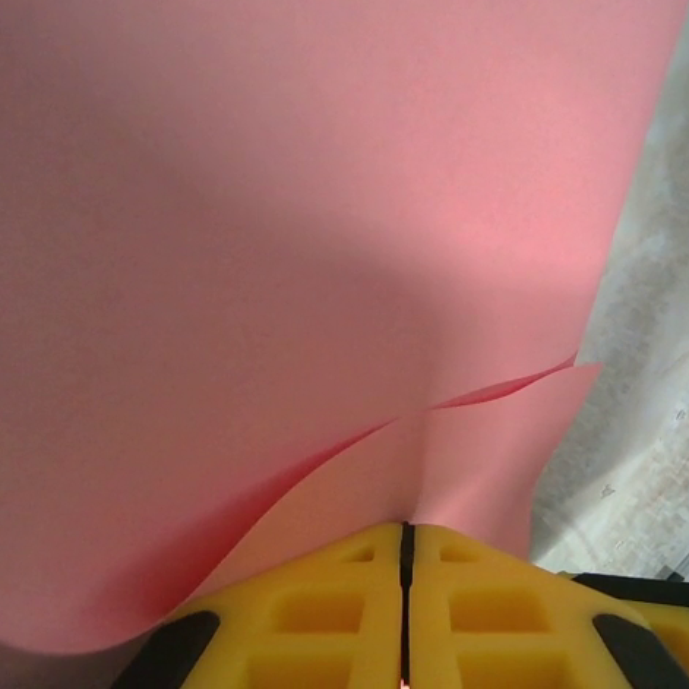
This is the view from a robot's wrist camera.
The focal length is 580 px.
Measured from the fingertips, the sheet at column 236, row 278 is 6 centimetres away.
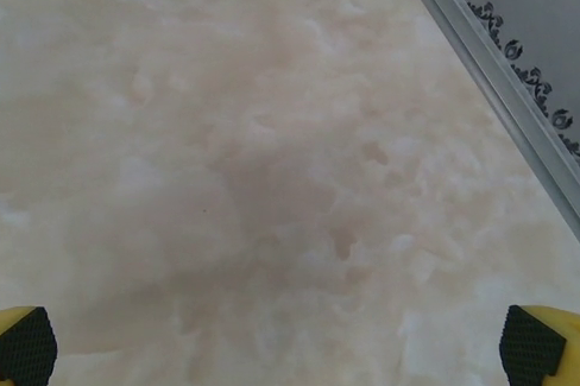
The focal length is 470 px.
Measured from the fingertips, the metal rail at column 491, row 88 is 22 centimetres away.
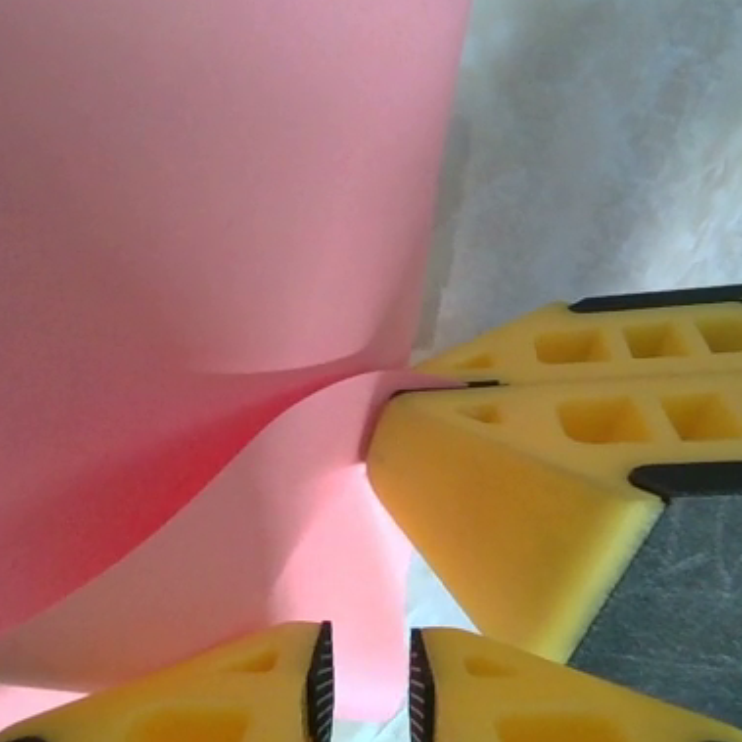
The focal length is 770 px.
Measured from the fingertips, the curved sheet at column 106, row 198 is 6 centimetres away.
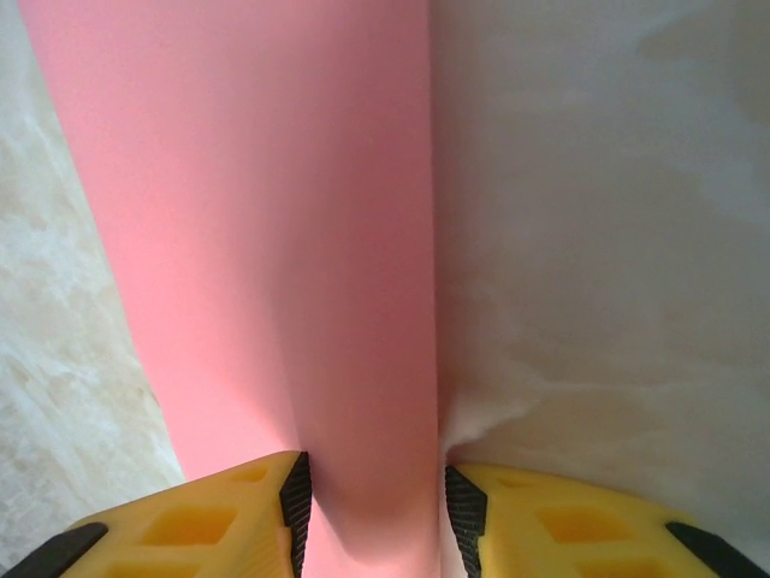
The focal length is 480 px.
Measured from the fingertips, the paper at column 277, row 241 is 5 centimetres away.
